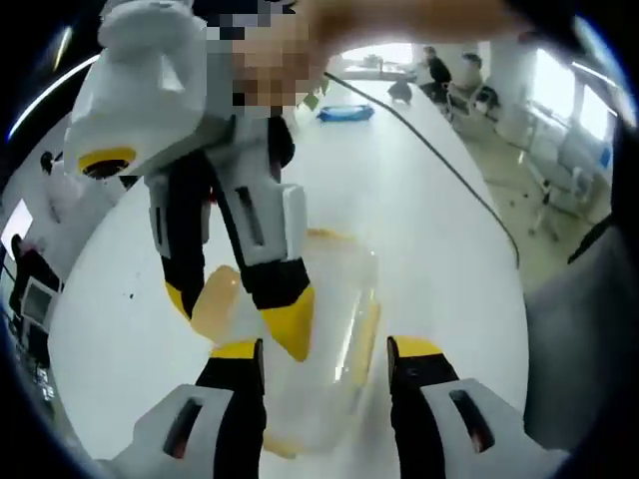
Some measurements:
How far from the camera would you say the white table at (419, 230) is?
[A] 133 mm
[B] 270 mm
B
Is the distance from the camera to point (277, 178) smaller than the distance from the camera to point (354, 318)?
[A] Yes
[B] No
A
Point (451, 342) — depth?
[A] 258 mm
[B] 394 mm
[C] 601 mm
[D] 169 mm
D
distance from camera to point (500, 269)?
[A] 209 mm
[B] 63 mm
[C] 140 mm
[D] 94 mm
A
